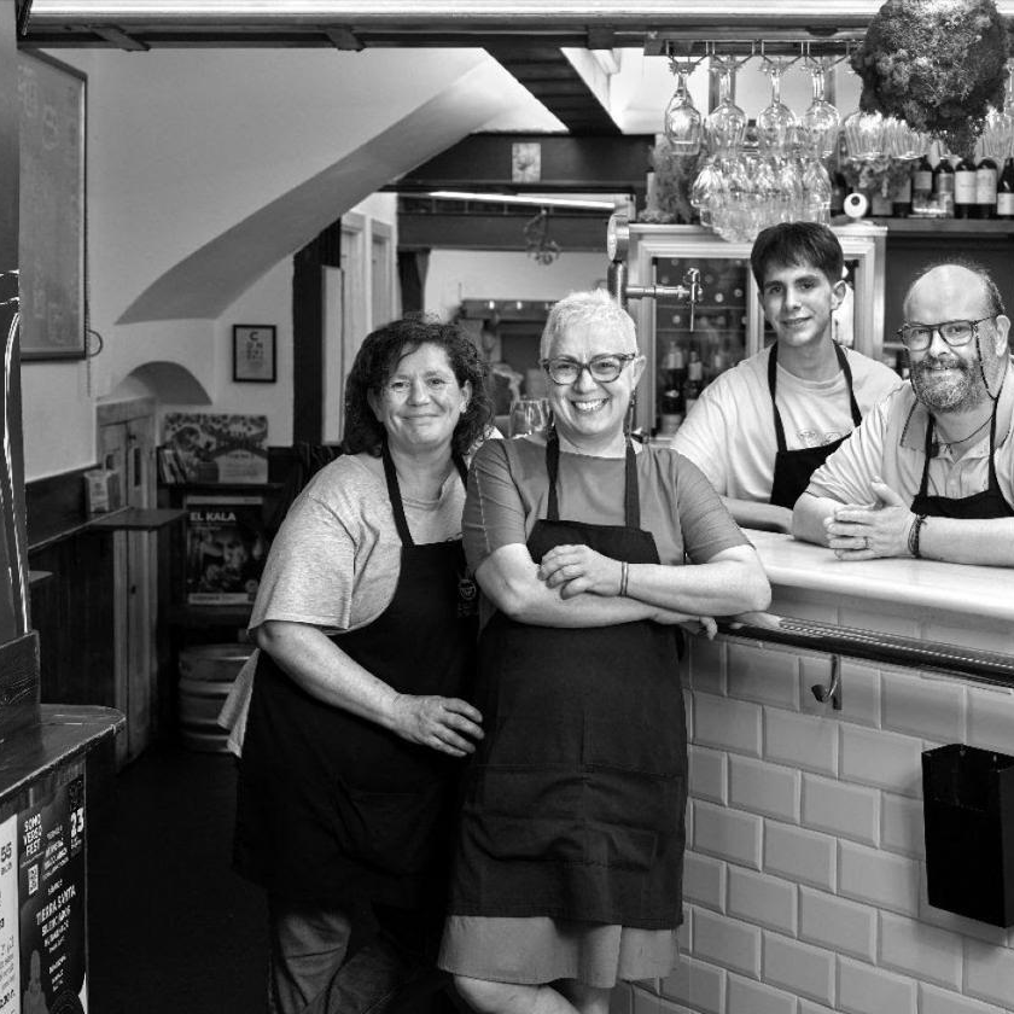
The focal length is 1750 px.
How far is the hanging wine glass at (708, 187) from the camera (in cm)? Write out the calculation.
Edges: (719, 156), (694, 211)
Real size ≈ 18.8 cm
Apparent size = √((719 - 694)² + (211 - 156)²) = 60 px
Distance = focal length × real size / apparent size = 1750 × 18.8 / 60 = 548.3 cm
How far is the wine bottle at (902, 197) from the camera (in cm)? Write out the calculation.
Edges: (905, 174), (904, 217)
Real size ≈ 16.6 cm
Apparent size = √((905 - 904)² + (217 - 174)²) = 43 px
Distance = focal length × real size / apparent size = 1750 × 16.6 / 43 = 675.6 cm
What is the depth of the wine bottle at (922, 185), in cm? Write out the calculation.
Edges: (924, 156), (922, 214)
Real size ≈ 22.3 cm
Apparent size = √((924 - 922)² + (214 - 156)²) = 58 px
Distance = focal length × real size / apparent size = 1750 × 22.3 / 58 = 672.8 cm
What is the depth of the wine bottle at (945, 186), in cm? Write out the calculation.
Edges: (944, 156), (944, 216)
Real size ≈ 23.1 cm
Apparent size = 216 - 156 = 60 px
Distance = focal length × real size / apparent size = 1750 × 23.1 / 60 = 673.8 cm
